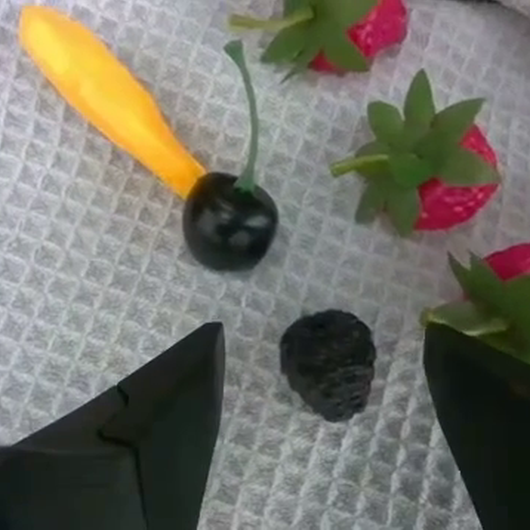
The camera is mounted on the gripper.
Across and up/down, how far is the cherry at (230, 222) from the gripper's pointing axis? Left by 2.5 centimeters and up by 2.4 centimeters
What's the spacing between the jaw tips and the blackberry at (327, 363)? Approximately 0.5 centimeters
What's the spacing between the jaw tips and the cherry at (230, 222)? Approximately 3.8 centimeters
